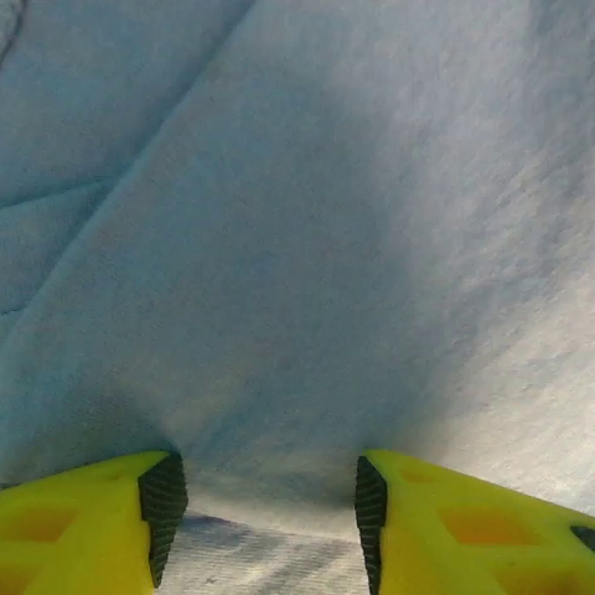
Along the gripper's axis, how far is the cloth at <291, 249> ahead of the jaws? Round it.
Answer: ~1 cm
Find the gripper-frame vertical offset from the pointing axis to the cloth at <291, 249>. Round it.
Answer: up by 4 cm
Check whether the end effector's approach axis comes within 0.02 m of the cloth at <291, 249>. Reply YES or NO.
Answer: NO
